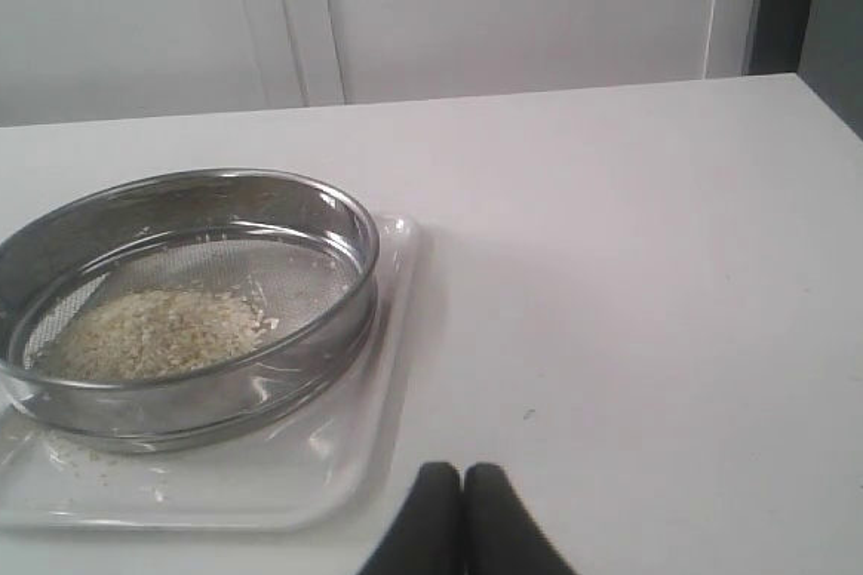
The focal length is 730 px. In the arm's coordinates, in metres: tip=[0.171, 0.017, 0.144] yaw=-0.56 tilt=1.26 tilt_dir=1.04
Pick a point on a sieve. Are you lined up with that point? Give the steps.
Sieve: pixel (202, 402)
Where the gripper would land if it went straight down: below the image
Error right in the image ≈ -0.120 m
Error up in the image ≈ 0.162 m
Image right, in the arm's axes = (cos(yaw), sin(yaw)) = (cos(-0.56), sin(-0.56)) = (0.847, -0.531)
Image up, in the arm's axes = (-sin(yaw), cos(yaw)) = (0.531, 0.847)
Move = error right * image right + error up * image up = -0.120 * (0.847, -0.531) + 0.162 * (0.531, 0.847) = (-0.016, 0.201) m
Goal = tip + move = (0.171, 0.017) + (-0.016, 0.201) = (0.155, 0.218) m
Distance to move = sqrt((-0.016)^2 + 0.201^2) = 0.202 m
Lined up (within 0.02 m)? 0.202 >= 0.02, so no
